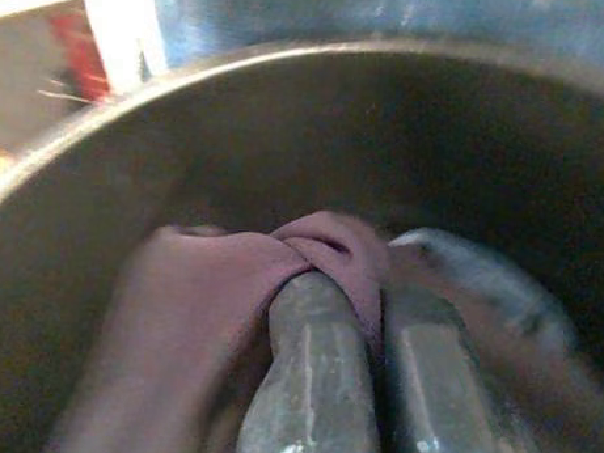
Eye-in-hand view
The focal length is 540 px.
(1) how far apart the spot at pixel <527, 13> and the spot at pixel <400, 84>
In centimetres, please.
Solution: Best guess: 5.9 cm.
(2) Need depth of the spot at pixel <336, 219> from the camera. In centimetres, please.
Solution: The depth is 9.6 cm.
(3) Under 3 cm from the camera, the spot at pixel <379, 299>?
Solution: No.
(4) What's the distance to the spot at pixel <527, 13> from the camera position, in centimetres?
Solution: 20.2 cm, roughly.
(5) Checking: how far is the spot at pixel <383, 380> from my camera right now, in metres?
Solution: Depth: 0.067 m.
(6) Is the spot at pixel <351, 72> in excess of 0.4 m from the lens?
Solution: No.
